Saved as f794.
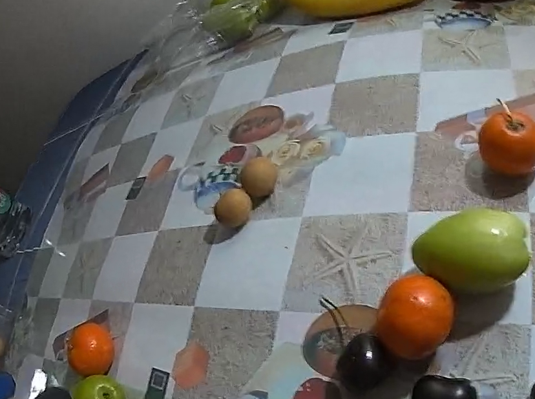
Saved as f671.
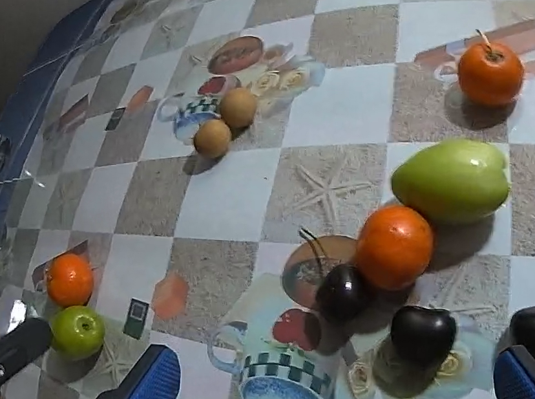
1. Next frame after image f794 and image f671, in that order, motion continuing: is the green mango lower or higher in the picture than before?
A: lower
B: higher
B
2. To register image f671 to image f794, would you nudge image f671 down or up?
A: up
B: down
B
